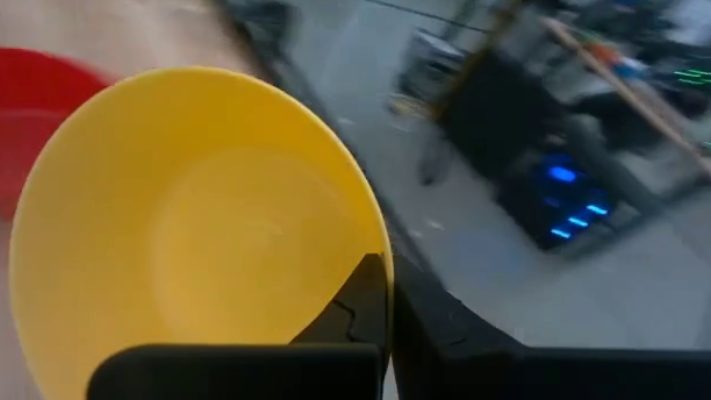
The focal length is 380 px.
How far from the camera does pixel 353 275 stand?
89 mm

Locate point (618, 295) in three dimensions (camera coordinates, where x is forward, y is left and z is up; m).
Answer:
(2.484, -1.752, -0.638)

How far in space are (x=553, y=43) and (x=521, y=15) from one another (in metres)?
0.27

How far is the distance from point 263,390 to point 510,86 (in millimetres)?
2314

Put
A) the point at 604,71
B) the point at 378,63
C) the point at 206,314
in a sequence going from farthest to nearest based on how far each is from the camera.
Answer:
the point at 378,63 → the point at 604,71 → the point at 206,314

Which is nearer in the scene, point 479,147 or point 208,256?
point 208,256

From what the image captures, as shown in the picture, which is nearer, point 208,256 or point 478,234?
point 208,256

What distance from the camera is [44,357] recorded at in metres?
0.11

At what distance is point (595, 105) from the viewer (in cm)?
238.2

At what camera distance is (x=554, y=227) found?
2370mm

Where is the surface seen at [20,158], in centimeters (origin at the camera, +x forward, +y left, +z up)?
(25.6, 23.0, 2.8)

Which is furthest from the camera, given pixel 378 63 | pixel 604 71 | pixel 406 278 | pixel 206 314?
pixel 378 63

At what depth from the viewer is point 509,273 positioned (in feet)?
6.68

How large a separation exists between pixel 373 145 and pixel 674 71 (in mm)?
2036

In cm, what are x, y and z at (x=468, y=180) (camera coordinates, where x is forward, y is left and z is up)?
(238.4, -71.5, 12.0)

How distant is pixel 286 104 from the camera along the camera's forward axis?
0.10m

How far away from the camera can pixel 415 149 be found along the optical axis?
7.515 feet

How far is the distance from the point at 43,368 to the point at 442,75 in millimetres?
2872

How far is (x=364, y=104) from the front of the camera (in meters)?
2.33

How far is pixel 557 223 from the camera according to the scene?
2358 millimetres

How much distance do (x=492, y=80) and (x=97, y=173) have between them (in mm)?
2257

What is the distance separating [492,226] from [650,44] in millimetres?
1618
